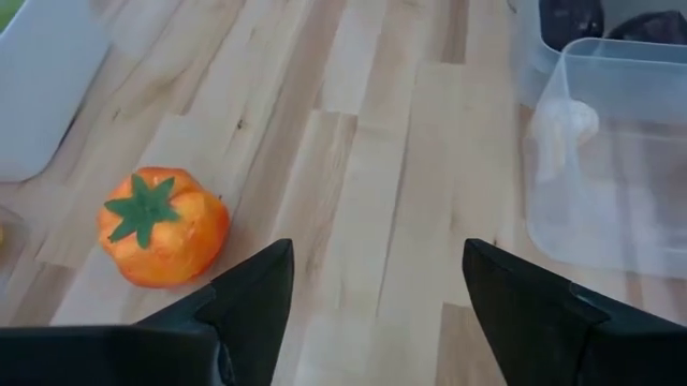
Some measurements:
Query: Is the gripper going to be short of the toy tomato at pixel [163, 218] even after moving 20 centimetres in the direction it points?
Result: no
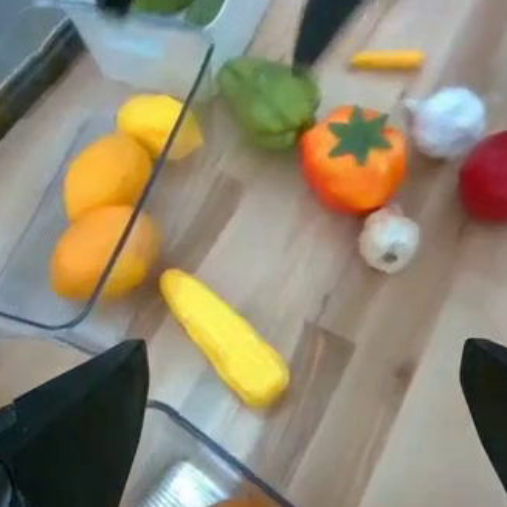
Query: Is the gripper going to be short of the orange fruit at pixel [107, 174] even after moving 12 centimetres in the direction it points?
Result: yes
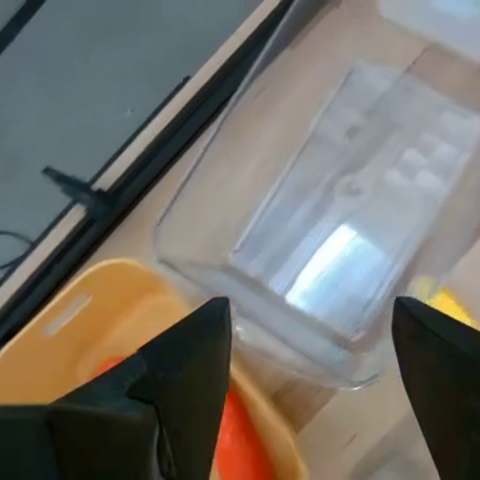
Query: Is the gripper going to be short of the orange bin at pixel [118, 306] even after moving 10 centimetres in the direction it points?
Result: yes
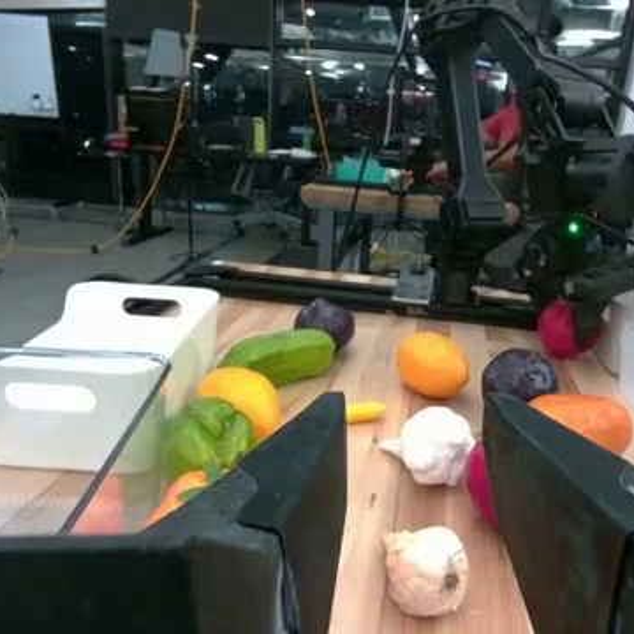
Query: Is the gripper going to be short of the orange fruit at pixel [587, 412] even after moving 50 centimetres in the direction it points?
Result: no
